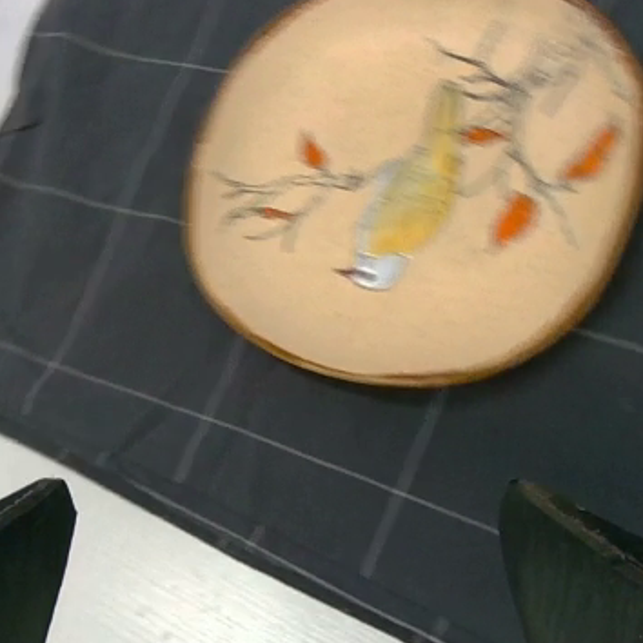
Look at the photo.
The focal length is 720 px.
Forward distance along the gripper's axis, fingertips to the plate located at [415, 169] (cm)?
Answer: 20.9
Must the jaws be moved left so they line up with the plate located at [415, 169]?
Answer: no
